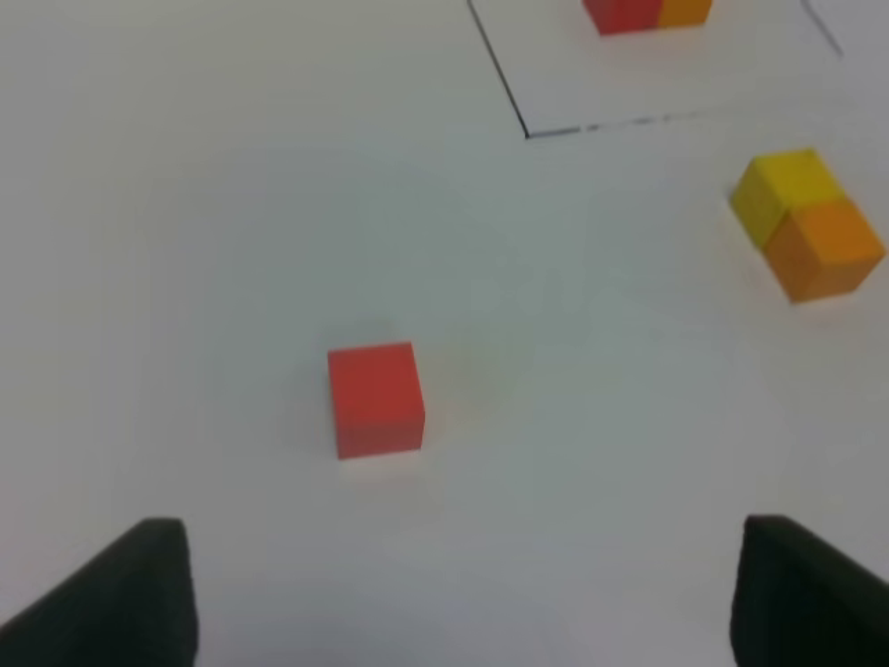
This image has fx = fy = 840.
Query: To separate the yellow block seen at (779,184) from the red block seen at (375,381) by inserting the gripper between them, on which side of the red block seen at (375,381) does it enter in the image, right or left?
Result: right
Query: Would a hand coming straight in from the right edge of the frame pass the orange block seen at (825,249)'s horizontal position before reaching the red block seen at (375,381)'s?
Result: yes
Query: From which side should air be blown at the yellow block seen at (779,184) to move it away from the photo's middle, right or left?
Result: left
